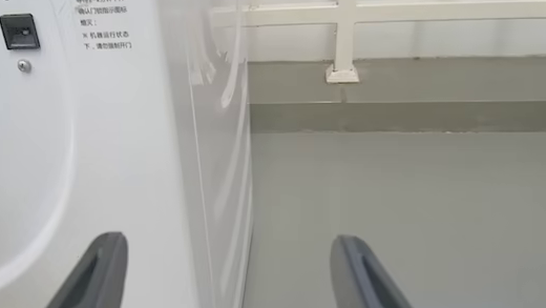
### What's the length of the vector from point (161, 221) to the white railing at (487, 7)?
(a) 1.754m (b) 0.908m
(b) 0.908m

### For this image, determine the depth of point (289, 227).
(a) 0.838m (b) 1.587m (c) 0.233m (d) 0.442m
(a) 0.838m

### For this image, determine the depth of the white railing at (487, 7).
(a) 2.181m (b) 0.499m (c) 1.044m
(c) 1.044m

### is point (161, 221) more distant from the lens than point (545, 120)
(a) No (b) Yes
(a) No

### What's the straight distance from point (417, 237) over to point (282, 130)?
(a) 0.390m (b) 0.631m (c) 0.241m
(a) 0.390m

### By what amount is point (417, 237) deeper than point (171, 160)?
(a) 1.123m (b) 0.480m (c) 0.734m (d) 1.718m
(b) 0.480m

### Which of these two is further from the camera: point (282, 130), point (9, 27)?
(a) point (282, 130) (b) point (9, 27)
(a) point (282, 130)

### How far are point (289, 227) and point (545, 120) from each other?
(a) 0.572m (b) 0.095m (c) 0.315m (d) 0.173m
(a) 0.572m

